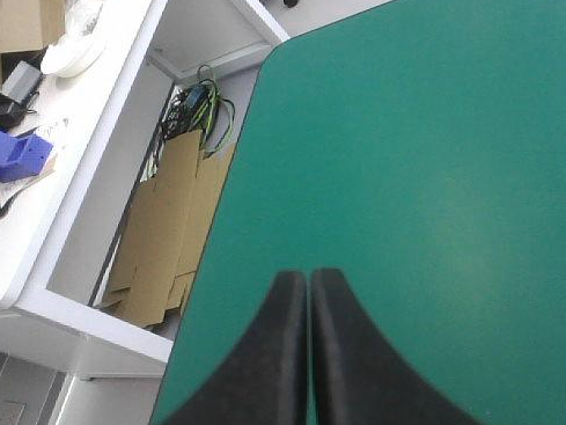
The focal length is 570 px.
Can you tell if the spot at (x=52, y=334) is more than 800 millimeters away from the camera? yes
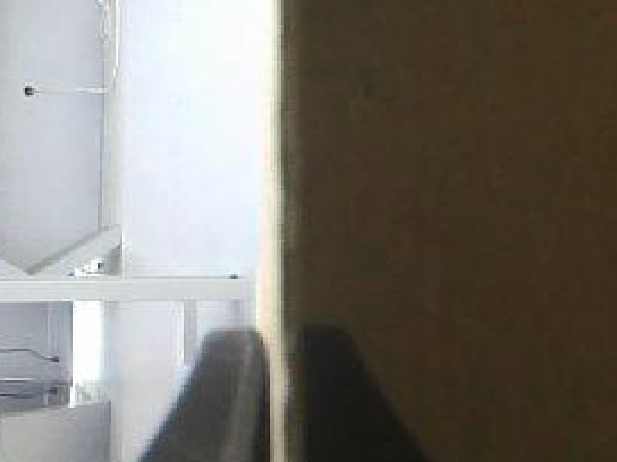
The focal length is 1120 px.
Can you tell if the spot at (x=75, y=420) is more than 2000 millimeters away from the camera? yes
